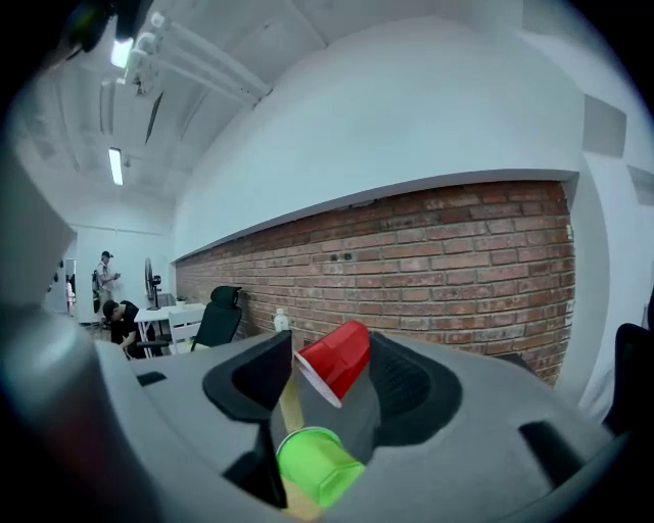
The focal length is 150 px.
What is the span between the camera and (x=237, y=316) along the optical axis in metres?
0.888

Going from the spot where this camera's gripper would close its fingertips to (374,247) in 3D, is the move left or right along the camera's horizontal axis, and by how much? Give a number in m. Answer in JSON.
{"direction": "right", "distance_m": 0.212}

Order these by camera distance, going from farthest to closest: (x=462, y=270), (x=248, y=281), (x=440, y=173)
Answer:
(x=248, y=281), (x=462, y=270), (x=440, y=173)

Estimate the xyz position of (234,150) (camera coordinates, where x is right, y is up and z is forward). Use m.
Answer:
(-0.890, 1.020, 1.167)

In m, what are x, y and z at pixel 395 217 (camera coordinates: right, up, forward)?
(0.290, 0.169, 0.608)

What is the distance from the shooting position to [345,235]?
0.722m

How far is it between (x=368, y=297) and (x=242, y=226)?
2.937 feet

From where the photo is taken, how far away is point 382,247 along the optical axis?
24.91 inches

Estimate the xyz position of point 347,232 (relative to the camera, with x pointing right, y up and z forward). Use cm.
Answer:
(9.7, 11.7, 71.7)

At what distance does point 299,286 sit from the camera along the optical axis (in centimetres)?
84.7

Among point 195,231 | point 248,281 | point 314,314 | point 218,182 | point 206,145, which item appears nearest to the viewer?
point 314,314

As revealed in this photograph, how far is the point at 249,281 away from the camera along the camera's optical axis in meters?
1.103

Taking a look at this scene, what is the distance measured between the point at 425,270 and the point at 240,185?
1.285 m

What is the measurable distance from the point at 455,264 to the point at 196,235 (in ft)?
7.686

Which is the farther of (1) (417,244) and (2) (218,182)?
(2) (218,182)

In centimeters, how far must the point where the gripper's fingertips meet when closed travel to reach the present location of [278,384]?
4.7

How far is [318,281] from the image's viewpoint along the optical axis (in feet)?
2.587

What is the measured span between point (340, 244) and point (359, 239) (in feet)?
0.310

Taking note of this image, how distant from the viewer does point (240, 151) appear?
42.81 inches

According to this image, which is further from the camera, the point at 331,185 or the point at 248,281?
the point at 248,281

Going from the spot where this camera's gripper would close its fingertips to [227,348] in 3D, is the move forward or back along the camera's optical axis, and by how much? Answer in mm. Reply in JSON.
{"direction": "back", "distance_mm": 38}

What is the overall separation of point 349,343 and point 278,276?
86.5cm

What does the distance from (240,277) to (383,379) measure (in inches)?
52.64

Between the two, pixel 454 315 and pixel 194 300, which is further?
pixel 194 300

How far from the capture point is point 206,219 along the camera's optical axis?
1361 millimetres

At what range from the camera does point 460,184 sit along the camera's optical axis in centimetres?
43.6

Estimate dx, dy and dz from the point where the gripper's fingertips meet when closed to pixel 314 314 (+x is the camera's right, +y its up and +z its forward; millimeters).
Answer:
(-64, -254, 685)
